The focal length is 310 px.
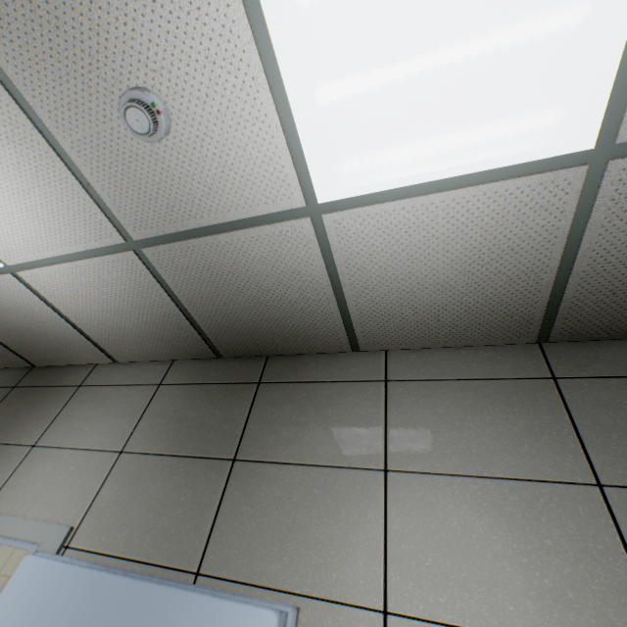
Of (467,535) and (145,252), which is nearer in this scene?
(467,535)

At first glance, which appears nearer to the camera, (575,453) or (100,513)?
(575,453)

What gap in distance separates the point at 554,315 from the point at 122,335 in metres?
2.69

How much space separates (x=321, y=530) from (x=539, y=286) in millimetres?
1462

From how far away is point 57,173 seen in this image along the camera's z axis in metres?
1.41

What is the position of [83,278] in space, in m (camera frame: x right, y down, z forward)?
(-1.40, -0.21, 1.90)

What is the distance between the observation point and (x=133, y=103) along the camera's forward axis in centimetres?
108

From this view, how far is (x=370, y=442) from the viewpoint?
62.1 inches

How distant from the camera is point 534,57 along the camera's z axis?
895mm

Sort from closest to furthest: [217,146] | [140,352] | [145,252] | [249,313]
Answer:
[217,146] → [145,252] → [249,313] → [140,352]

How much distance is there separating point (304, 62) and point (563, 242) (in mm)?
1190

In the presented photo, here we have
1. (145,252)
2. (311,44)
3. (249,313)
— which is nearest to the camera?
(311,44)

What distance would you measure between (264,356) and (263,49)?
1677 millimetres

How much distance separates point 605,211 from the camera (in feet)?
3.79

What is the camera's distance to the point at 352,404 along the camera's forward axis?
1757 mm

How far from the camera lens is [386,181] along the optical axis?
121 centimetres

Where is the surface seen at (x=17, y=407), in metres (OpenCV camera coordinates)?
(-2.45, 0.77, 2.59)

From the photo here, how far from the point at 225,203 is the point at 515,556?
5.87 ft

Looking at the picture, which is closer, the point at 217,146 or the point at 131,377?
the point at 217,146

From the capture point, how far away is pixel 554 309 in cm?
152

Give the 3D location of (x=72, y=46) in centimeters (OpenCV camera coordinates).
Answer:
(-81, -90, 105)

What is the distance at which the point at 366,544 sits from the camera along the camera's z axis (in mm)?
1290

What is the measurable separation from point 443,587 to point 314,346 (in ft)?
4.15
